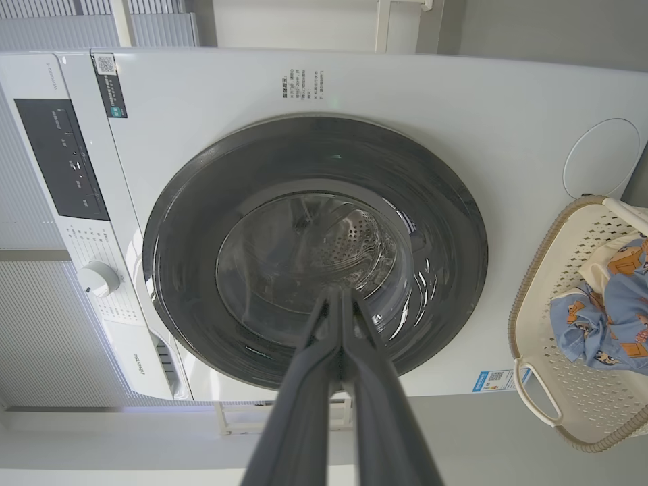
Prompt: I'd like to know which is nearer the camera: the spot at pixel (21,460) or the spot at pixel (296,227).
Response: the spot at pixel (296,227)

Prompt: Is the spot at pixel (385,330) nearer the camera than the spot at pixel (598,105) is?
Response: nope

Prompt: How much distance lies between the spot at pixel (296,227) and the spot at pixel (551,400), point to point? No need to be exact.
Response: 44 centimetres

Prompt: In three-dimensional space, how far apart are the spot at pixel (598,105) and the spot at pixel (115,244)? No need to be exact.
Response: 64 centimetres

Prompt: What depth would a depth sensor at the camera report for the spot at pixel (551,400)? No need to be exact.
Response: 45 centimetres

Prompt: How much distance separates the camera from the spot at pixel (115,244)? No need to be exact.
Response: 45 centimetres

